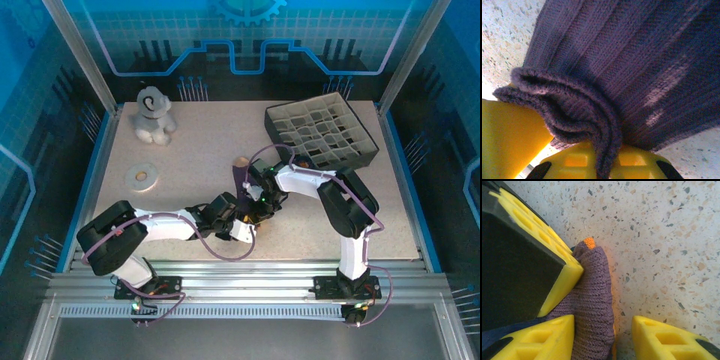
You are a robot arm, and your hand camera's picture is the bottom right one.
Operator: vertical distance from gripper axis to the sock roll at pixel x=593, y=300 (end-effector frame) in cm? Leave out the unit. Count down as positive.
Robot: -1.7
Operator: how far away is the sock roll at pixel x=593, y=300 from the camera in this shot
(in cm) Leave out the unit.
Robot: 8.7
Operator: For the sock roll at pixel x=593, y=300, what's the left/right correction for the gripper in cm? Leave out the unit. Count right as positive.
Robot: -0.6
